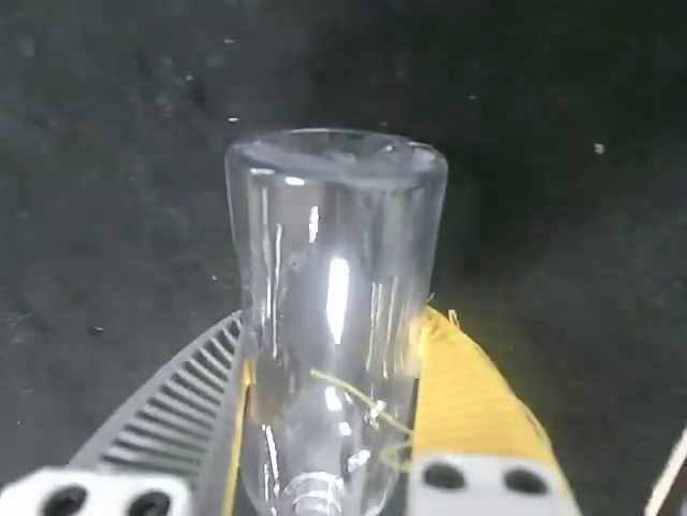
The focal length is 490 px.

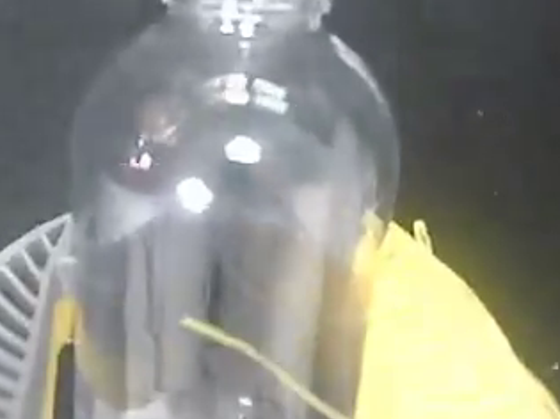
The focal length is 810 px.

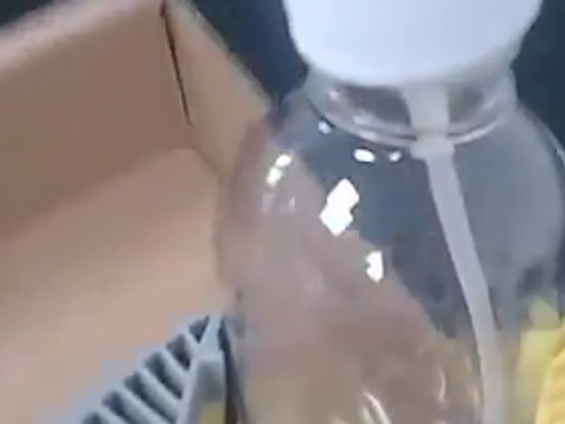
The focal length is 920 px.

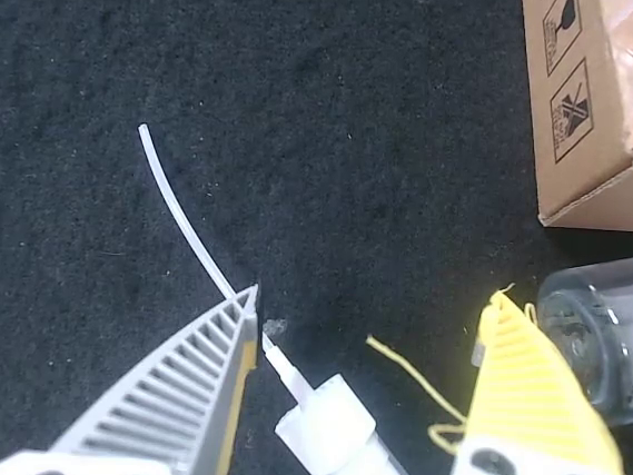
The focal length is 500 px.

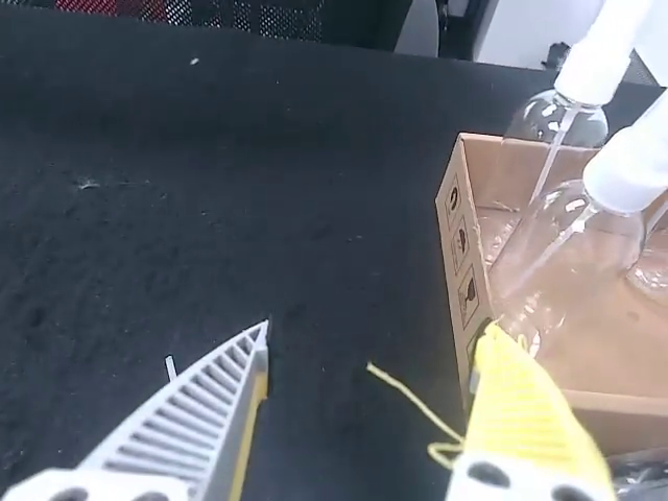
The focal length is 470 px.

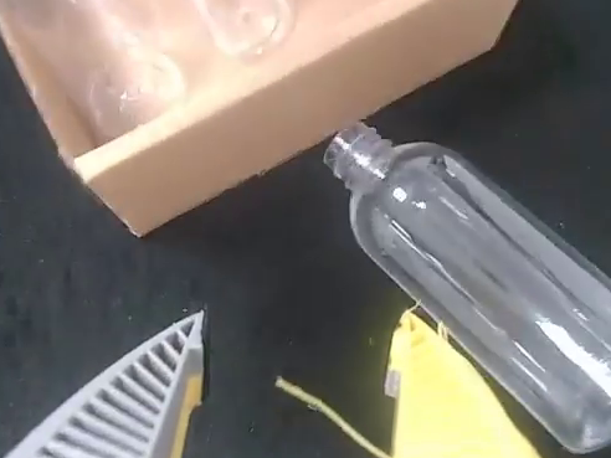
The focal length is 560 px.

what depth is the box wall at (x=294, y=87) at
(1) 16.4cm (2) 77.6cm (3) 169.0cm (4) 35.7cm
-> 1
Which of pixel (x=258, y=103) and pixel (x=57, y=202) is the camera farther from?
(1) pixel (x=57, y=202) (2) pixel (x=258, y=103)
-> 1
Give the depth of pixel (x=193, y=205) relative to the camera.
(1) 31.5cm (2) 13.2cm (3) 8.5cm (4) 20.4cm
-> 4
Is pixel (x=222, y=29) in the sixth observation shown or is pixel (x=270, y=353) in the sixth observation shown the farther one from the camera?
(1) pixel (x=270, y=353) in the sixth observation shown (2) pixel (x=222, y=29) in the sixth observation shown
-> 2
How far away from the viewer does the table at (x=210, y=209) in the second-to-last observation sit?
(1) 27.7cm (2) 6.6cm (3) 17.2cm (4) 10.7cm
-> 1
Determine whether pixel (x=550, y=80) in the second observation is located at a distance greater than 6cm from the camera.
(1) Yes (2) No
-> 1
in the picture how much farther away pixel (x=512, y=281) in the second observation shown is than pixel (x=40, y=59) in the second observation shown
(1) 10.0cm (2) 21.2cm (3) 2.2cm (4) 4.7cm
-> 3
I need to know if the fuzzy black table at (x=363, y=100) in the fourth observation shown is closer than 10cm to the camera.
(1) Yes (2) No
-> 2
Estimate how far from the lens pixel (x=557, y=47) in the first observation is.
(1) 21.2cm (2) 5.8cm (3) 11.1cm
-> 3
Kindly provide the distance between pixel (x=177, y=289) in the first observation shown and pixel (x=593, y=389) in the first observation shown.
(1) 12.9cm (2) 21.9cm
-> 1
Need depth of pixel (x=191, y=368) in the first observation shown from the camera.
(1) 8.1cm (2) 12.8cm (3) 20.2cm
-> 2
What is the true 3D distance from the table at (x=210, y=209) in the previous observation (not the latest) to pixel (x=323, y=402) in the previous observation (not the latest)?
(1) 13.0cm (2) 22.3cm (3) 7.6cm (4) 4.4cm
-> 1
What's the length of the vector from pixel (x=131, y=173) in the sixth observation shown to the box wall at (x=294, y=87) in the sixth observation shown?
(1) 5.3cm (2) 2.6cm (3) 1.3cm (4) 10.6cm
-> 1
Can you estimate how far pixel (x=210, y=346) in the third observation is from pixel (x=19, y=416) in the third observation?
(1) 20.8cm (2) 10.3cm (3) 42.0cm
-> 2
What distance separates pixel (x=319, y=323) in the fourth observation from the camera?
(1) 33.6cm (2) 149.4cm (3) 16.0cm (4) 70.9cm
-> 3
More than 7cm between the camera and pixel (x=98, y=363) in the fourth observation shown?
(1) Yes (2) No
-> 1
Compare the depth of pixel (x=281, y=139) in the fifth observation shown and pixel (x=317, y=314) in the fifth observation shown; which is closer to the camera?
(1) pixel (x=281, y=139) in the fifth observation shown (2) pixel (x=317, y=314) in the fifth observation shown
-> 2
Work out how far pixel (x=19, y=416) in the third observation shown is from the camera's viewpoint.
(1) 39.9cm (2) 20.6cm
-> 2
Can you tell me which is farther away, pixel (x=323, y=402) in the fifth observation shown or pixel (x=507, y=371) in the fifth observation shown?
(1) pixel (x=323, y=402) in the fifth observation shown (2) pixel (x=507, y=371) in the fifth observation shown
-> 1
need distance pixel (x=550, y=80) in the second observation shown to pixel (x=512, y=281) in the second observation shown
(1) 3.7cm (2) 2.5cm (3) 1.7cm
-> 1
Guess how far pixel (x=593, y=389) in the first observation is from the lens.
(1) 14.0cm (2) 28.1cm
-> 1
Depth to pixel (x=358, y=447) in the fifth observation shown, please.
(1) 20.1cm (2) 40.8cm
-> 1
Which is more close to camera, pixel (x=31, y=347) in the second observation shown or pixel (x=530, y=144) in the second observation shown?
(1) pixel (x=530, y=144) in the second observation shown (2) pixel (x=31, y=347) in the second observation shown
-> 2
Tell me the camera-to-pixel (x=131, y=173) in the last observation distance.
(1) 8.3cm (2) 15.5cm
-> 2
